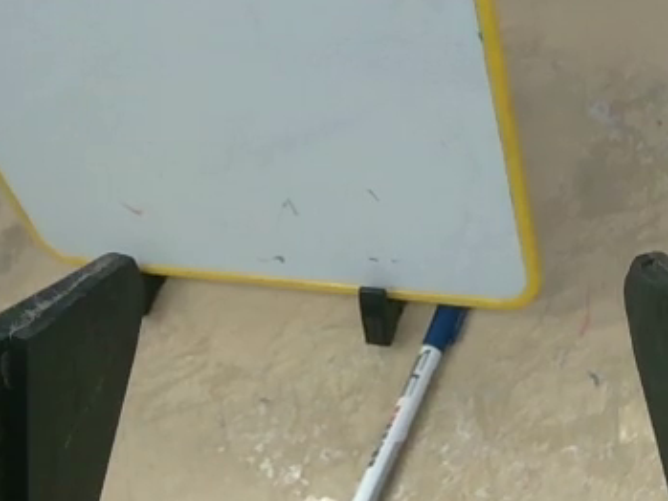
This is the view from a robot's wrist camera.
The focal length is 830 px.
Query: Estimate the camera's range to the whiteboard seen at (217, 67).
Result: roughly 13.6 in
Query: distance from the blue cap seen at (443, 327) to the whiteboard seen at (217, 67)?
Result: roughly 6.2 in
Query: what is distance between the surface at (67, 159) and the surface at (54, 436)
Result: roughly 13.2 in
